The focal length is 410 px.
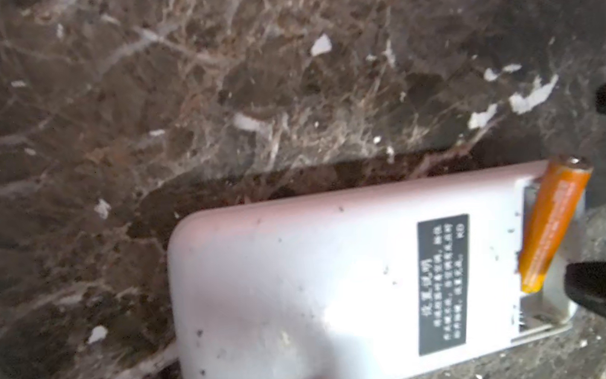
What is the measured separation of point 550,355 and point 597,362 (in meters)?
0.029

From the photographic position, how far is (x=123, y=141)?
99 mm

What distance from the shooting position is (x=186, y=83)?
104 mm

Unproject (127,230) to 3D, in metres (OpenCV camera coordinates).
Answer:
(-0.046, 0.010, 0.101)

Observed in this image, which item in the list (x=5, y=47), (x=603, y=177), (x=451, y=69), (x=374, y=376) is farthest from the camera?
(x=603, y=177)

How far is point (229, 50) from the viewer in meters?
0.108

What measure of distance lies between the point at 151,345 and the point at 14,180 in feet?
0.171

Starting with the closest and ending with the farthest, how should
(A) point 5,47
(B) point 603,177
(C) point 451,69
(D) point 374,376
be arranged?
(A) point 5,47 → (D) point 374,376 → (C) point 451,69 → (B) point 603,177

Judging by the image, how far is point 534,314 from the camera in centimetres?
13.6

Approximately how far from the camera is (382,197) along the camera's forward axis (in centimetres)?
11.1

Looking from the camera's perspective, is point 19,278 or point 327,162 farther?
point 327,162

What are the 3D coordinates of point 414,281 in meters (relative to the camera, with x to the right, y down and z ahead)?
(0.030, 0.024, 0.115)

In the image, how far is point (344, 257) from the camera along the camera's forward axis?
107 mm

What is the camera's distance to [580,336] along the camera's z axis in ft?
0.568

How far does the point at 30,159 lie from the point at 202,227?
0.043 meters

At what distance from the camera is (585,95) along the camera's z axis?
159 millimetres

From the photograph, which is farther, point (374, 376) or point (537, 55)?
point (537, 55)

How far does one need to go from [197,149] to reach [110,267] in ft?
0.120

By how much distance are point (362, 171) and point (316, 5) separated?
0.046m

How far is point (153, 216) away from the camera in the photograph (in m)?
0.103

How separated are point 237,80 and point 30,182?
5.6cm

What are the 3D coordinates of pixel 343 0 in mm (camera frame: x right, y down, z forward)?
(10, -48, 119)

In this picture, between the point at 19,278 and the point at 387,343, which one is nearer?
the point at 19,278
